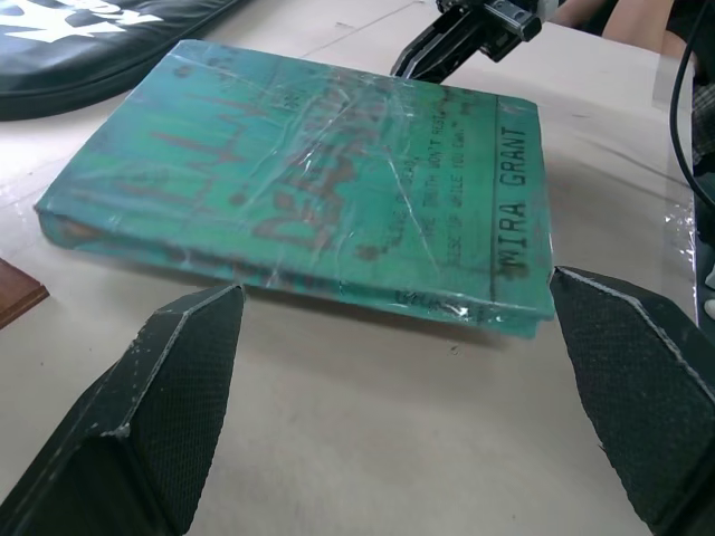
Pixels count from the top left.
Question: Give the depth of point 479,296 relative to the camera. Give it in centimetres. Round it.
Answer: 17 centimetres.

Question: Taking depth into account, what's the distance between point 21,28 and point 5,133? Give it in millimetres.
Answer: 119 millimetres.

